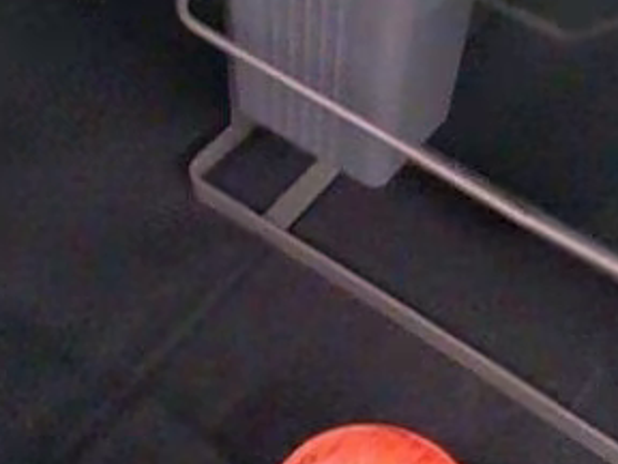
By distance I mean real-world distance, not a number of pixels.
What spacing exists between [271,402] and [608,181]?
0.520 ft

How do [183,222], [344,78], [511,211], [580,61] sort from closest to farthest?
[511,211], [344,78], [183,222], [580,61]

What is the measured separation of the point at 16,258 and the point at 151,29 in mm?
126

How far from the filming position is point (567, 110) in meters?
0.35

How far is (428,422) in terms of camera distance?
262 mm

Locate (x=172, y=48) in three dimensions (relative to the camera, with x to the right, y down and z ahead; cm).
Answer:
(-5.8, -7.7, 35.8)

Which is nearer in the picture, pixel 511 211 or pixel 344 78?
pixel 511 211

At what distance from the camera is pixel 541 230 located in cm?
20.8

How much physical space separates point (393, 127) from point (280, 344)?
0.08 metres

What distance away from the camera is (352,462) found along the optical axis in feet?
0.73

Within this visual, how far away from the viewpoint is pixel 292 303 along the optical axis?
285 millimetres

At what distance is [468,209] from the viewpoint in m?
0.31

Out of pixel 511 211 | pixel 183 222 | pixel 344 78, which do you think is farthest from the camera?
pixel 183 222

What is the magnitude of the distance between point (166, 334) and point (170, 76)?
0.12m

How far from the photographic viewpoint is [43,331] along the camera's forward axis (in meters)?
0.28

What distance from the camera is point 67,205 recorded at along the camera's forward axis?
30.6 centimetres

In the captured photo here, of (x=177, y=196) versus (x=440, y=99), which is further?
(x=177, y=196)

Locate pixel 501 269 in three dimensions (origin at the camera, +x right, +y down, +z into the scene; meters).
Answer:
(0.067, 0.013, 0.297)

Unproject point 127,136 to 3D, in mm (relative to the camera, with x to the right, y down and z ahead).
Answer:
(-70, -37, 327)

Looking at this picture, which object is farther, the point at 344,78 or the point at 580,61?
the point at 580,61

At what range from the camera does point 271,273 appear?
29.2 centimetres

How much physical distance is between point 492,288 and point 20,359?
160mm
